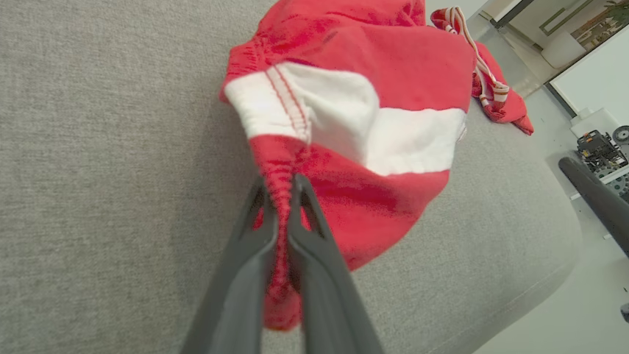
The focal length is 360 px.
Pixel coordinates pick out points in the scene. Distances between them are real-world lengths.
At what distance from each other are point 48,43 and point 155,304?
0.124m

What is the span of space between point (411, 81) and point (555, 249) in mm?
388

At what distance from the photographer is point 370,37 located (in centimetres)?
17.0

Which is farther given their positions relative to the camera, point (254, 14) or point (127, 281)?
point (254, 14)

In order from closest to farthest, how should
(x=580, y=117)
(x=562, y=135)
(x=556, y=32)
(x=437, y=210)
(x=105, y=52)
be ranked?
1. (x=105, y=52)
2. (x=437, y=210)
3. (x=562, y=135)
4. (x=580, y=117)
5. (x=556, y=32)

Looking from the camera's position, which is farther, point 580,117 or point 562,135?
point 580,117

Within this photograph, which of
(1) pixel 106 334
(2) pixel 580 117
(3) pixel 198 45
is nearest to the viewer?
(1) pixel 106 334

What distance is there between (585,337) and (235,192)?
1.448 metres

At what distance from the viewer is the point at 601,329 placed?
1309 mm

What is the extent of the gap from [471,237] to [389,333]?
0.457ft

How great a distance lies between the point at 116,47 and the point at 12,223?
9.9 cm

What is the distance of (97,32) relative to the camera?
162 millimetres

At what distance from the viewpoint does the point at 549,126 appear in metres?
2.837

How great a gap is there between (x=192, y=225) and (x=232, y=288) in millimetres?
93

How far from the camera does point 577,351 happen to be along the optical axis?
1.117m

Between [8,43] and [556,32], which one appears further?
[556,32]

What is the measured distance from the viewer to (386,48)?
0.572 ft

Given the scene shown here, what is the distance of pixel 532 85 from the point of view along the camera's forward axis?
330.8cm

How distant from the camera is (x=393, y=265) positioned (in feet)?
0.764

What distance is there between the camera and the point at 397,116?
16.1 cm

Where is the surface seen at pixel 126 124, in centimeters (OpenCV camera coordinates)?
(-8.4, -2.3, 15.0)

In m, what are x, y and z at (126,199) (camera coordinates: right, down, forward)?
(-0.076, 0.009, 0.137)

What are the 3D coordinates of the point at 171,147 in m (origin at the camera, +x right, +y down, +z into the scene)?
(-0.066, -0.014, 0.159)
